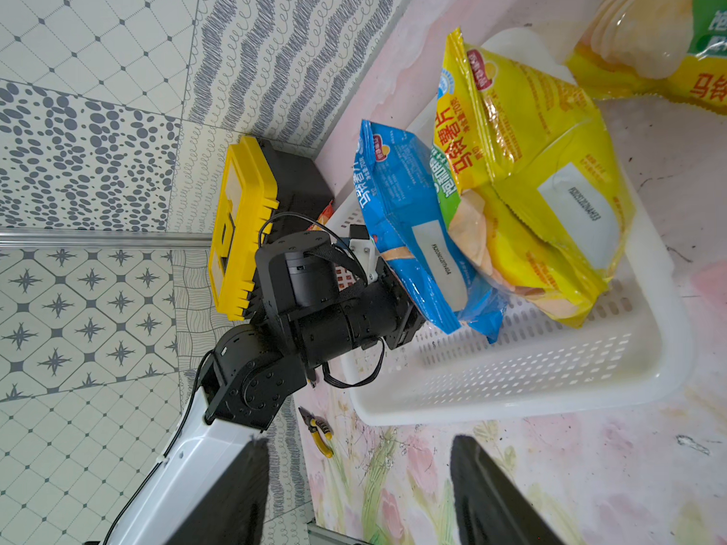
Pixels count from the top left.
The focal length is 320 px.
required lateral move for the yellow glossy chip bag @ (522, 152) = Right.
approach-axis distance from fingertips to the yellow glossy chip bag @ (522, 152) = 5 inches.
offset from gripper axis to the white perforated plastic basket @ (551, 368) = Right 6 inches / down 4 inches.
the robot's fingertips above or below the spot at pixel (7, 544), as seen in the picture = Above.
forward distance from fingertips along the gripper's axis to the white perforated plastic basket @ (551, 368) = 6 inches.
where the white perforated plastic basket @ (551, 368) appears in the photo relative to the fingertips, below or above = Above.
